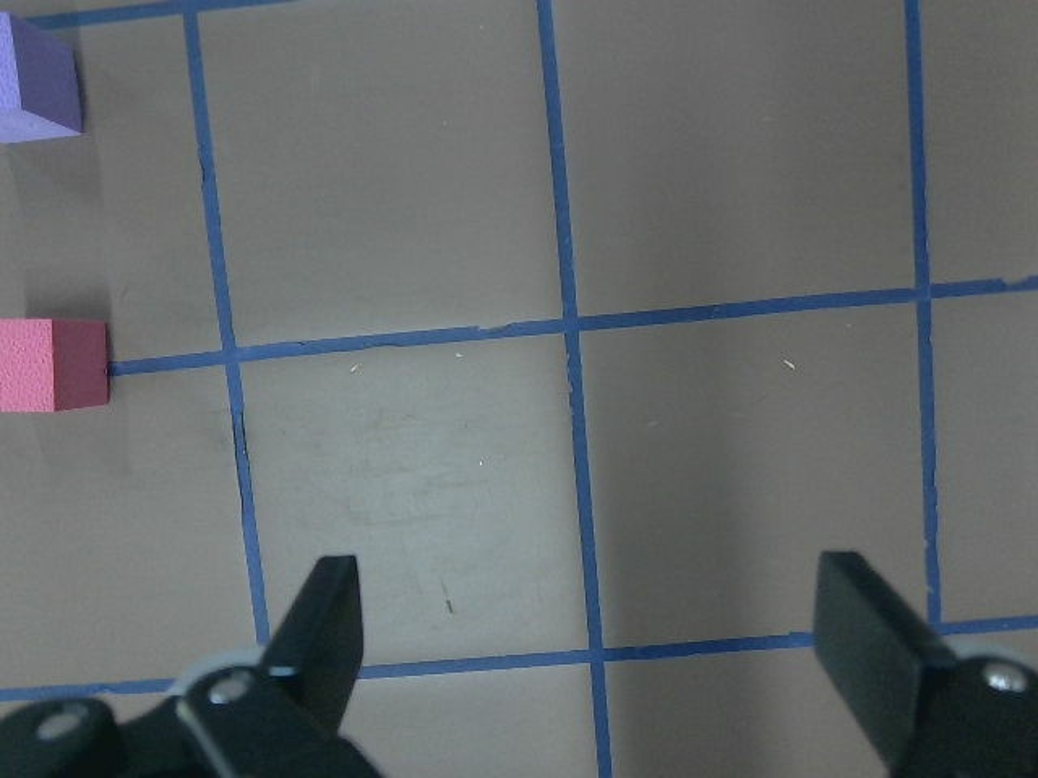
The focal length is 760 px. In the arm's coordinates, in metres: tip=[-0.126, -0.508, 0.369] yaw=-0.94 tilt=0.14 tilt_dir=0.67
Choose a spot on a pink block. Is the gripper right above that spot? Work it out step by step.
Pink block: at (52, 357)
Where the gripper would land: (565, 407)
Error right in the image ≈ -0.322 m
Error up in the image ≈ 0.041 m
Image right, in the arm's axes = (cos(yaw), sin(yaw)) = (cos(-0.94), sin(-0.94)) = (0.590, -0.808)
Image up, in the arm's axes = (-sin(yaw), cos(yaw)) = (0.808, 0.590)
Move = error right × image right + error up × image up = -0.322 × (0.590, -0.808) + 0.041 × (0.808, 0.590) = (-0.157, 0.284) m
New position = tip + move = (-0.126, -0.508) + (-0.157, 0.284) = (-0.283, -0.224) m
Length of the move = √((-0.157)² + 0.284²) = 0.325 m
Lined up (within 0.02 m)? 0.325 ≥ 0.02, so no
